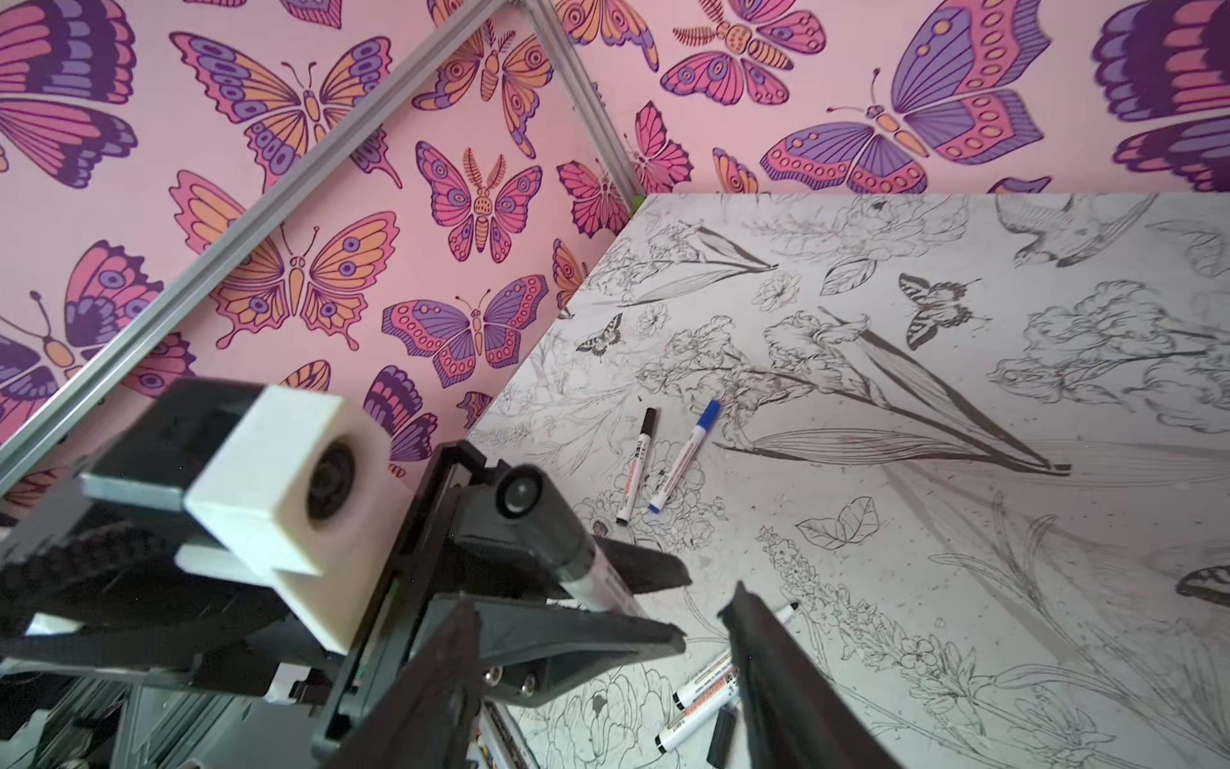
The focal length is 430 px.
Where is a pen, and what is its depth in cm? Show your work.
Location: (702, 428)
Edges: (652, 512), (718, 401)
Span in pixels = √((718 − 652)² + (512 − 401)²) = 129 px
Physical span ≈ 13.7 cm
Distance from the camera = focal length × physical span ÷ span in pixels = 430 × 13.7 ÷ 129 = 45.7 cm
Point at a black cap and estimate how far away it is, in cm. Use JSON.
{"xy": [724, 730], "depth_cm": 33.2}
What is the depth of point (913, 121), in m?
0.481
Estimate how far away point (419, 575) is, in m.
0.144
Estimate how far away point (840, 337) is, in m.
0.470
